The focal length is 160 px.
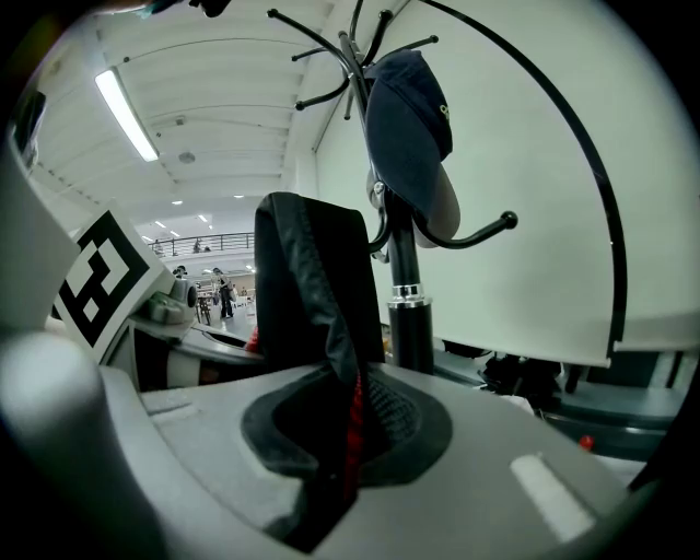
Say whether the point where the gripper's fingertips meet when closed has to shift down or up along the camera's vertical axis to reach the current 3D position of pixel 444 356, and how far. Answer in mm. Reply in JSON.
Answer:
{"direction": "down", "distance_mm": 483}

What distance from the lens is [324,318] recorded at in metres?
0.097

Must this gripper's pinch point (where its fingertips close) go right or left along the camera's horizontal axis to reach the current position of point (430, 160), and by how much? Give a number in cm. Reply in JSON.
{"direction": "right", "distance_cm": 8.0}

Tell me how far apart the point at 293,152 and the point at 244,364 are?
7.638 feet

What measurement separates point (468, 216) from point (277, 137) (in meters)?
2.431

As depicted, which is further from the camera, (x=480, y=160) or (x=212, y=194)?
(x=212, y=194)

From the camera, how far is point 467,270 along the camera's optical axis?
44.2 cm

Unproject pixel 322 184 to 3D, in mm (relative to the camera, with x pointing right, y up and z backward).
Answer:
(-305, 971, -1555)

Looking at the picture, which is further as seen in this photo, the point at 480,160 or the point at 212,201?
the point at 212,201

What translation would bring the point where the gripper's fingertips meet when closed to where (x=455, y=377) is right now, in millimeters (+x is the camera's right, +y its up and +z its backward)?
(550, -468, -596)

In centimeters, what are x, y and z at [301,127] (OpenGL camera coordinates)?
(-52.9, 158.7, -133.4)

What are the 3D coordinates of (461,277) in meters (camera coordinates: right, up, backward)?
(0.344, 0.003, -0.465)

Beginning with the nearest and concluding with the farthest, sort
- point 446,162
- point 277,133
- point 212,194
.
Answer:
point 446,162, point 277,133, point 212,194

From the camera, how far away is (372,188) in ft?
0.842

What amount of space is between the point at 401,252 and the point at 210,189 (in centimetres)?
332.4

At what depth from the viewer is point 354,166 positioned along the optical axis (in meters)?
0.974

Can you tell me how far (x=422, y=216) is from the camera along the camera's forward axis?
0.487ft

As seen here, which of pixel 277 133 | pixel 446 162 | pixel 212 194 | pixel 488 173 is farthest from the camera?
pixel 212 194

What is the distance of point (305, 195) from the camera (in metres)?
1.610

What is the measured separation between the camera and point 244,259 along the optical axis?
199.39 inches

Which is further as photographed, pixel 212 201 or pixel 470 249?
pixel 212 201

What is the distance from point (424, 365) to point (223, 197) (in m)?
3.317

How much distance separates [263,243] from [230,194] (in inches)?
124.22

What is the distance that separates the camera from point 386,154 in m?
0.113

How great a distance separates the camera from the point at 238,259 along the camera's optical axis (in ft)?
16.392

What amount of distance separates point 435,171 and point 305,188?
1.805 metres

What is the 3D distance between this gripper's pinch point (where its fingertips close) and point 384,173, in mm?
142
